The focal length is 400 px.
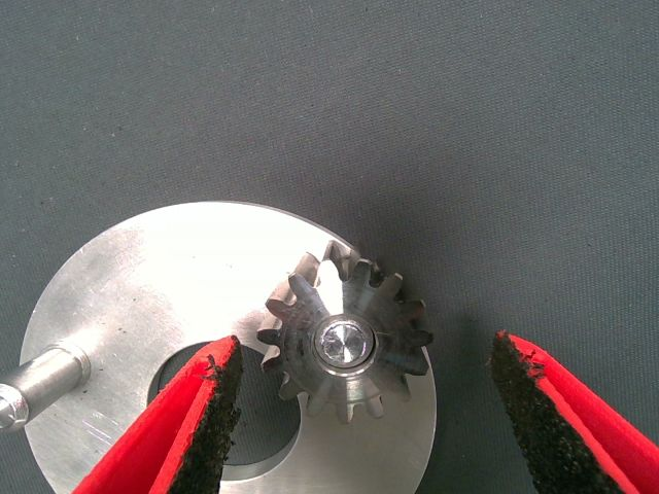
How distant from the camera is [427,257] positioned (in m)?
0.125

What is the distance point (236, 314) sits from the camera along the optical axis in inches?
4.78

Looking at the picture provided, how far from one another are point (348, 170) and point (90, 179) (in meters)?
0.082

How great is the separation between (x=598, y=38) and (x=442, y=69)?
0.046m

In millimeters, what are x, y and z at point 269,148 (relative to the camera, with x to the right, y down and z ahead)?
(-19, -32, 121)

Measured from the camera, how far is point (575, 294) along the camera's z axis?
0.414 ft

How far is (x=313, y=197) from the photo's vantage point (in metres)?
0.123

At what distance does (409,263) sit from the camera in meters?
0.126

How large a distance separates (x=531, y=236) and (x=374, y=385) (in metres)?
0.070

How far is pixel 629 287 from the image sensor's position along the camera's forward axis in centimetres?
12.5

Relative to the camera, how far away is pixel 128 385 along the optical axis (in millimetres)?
127

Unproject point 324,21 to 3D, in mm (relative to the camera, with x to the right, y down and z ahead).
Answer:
(-2, -68, 115)

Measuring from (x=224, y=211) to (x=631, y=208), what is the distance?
12.4 centimetres

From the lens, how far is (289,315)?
0.093 meters

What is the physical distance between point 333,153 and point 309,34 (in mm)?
35

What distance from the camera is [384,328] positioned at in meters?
0.092

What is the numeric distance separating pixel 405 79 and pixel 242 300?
8.2cm

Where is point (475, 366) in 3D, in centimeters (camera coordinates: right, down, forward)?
(4.7, 3.7, 13.1)
